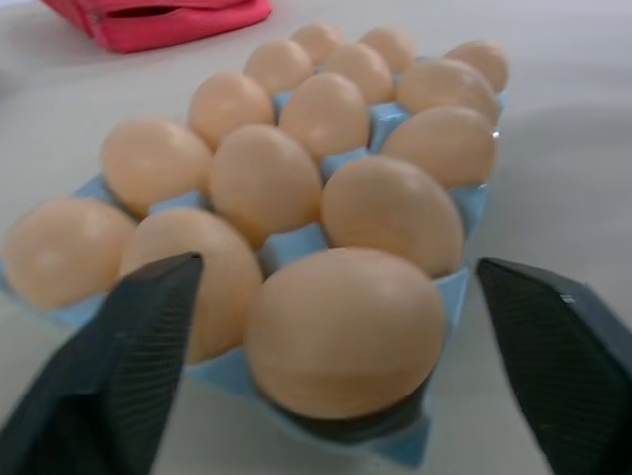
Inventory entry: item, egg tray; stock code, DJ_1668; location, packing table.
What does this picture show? It shows a blue tray of light brown eggs on a pale surface, with two dark gripper fingers in the foreground.
The corner egg at pixel x=345, y=332 is how far from the camera? Say it as you would aloud. eighty-three millimetres
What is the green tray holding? Eggs, but the tray is blue.
Work out how far point x=232, y=245 is from the camera's viewpoint. Say it as you would aloud. one hundred eighteen millimetres
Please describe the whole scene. Rows of brown eggs sit in a blue carton on a whitish tabletop. Two black gripper fingers reach in from the bottom corners, on either side of the nearest egg. Part of a pinkish-red item is visible at the top left.
Who is nearer to the camera, point x=345, y=301 or point x=114, y=6? point x=345, y=301
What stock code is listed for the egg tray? DJ_1668
